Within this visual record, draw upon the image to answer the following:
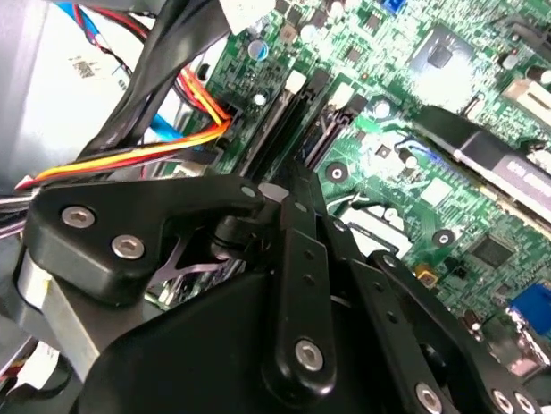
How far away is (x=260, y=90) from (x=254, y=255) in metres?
0.090

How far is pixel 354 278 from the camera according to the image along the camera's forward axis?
0.323 ft

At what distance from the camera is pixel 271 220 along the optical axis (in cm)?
12.1

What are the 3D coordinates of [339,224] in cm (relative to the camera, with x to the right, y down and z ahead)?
(2.4, 0.7, 13.4)

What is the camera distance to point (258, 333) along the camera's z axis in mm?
73

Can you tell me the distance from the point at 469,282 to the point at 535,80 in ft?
0.392

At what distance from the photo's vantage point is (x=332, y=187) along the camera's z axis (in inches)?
7.61

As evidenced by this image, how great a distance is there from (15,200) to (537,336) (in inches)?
10.91

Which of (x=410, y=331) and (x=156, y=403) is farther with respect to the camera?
(x=410, y=331)

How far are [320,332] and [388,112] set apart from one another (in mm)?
133

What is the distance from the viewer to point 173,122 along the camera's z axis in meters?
0.185

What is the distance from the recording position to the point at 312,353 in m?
0.066

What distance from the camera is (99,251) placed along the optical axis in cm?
7.0

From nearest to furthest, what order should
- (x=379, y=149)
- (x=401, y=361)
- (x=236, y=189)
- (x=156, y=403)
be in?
(x=156, y=403) < (x=401, y=361) < (x=236, y=189) < (x=379, y=149)

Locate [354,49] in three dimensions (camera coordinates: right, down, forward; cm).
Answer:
(3.6, -7.2, 16.2)

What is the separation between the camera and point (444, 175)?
18.8 cm

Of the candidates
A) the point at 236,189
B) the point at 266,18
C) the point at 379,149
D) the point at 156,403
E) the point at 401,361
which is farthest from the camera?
the point at 379,149

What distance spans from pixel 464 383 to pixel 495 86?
0.457 feet

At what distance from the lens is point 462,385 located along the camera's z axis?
0.088m

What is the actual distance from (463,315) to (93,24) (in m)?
0.255

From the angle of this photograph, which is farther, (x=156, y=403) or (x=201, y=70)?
(x=201, y=70)

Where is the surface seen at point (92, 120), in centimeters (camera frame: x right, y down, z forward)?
(-10.4, -4.9, 19.9)

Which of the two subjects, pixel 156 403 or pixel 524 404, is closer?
pixel 156 403
